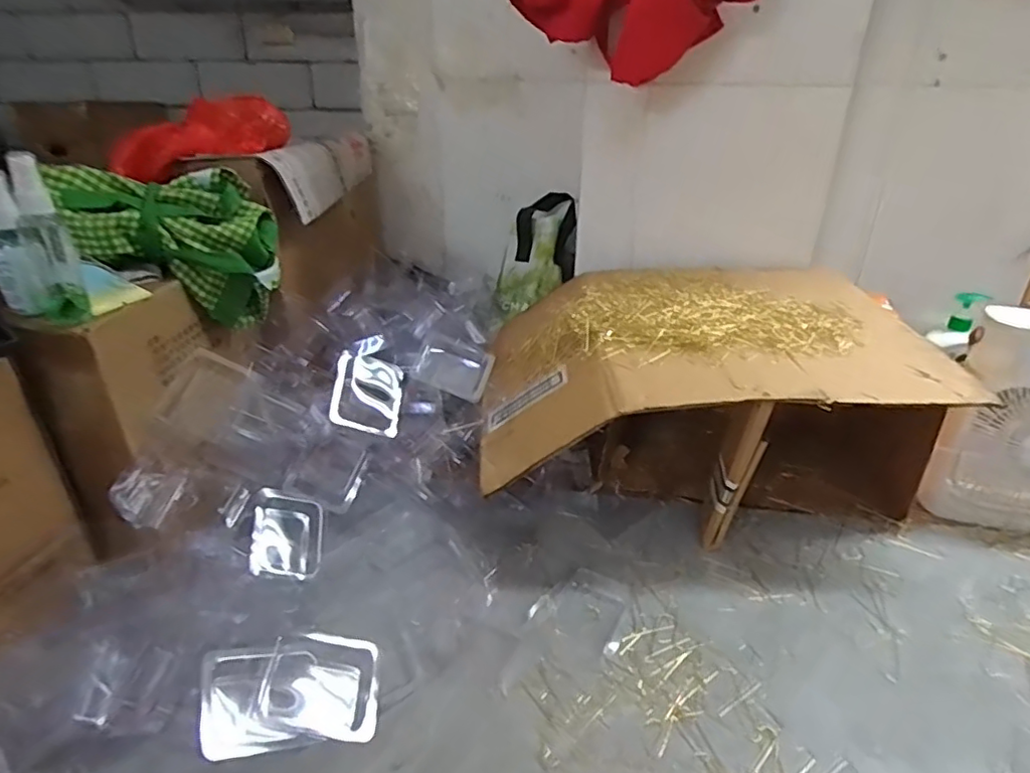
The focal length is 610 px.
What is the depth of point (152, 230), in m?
0.614
